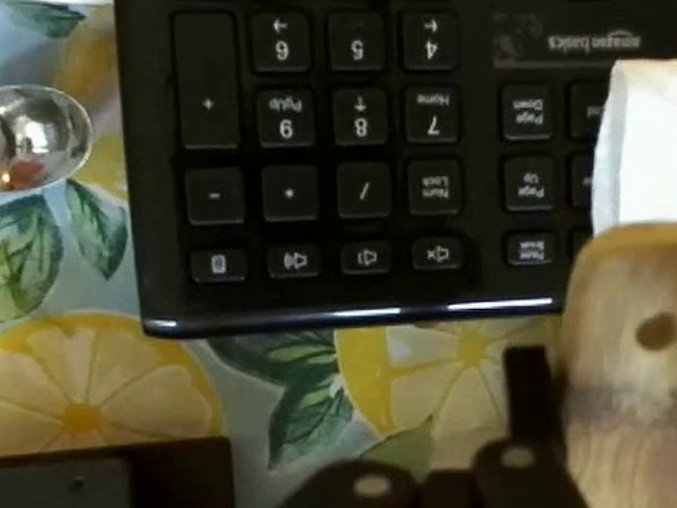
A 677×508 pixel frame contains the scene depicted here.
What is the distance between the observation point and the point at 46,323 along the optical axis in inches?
11.90

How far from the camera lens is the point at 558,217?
26.7 centimetres

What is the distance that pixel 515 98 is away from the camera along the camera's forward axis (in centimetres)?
26.1

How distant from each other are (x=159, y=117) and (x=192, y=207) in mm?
24

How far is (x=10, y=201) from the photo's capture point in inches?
11.79

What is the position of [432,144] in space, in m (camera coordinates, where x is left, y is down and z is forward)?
(-0.025, -0.029, 0.260)

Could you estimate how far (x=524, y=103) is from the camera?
0.261 meters

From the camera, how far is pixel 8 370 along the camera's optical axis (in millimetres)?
303

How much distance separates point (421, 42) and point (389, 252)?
0.180 feet

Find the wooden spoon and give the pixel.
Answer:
(654, 298)

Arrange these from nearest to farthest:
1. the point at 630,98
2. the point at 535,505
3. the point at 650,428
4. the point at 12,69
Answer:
the point at 535,505, the point at 650,428, the point at 630,98, the point at 12,69

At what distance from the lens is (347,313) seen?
26.4 cm

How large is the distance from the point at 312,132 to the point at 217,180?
0.088 ft

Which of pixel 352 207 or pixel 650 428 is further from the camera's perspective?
pixel 352 207

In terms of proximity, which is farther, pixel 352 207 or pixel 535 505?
pixel 352 207

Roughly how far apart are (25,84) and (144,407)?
99mm

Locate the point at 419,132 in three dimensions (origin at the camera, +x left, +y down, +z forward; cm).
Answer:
(-2.1, -3.2, 25.9)

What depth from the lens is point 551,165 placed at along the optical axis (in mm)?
263
